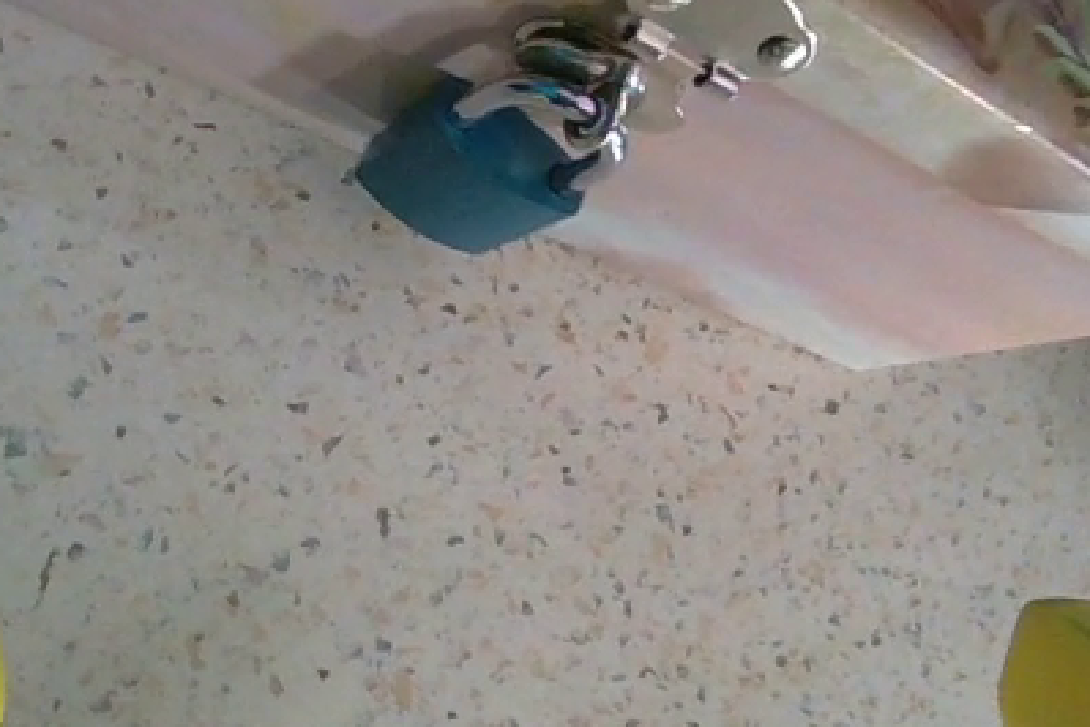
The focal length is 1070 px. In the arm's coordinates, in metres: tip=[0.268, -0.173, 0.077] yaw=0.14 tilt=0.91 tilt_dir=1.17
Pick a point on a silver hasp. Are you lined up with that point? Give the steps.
Silver hasp: pixel (717, 17)
Where the gripper would land, going straight down: (236, 617)
Gap right in the image ~ 0.020 m
Gap up in the image ~ 0.062 m
Image right, in the arm's axes = (cos(yaw), sin(yaw)) = (cos(0.14), sin(0.14)) = (0.990, 0.140)
Image up, in the arm's axes = (-sin(yaw), cos(yaw)) = (-0.140, 0.990)
Move = gap right * image right + gap up * image up = 0.020 * (0.990, 0.140) + 0.062 * (-0.140, 0.990) = (0.011, 0.064) m
Target = tip + move = (0.268, -0.173) + (0.011, 0.064) = (0.279, -0.109) m
Distance to move = sqrt(0.011**2 + 0.064**2) = 0.065 m
Lined up (within 0.02 m)? 0.065 >= 0.02, so no
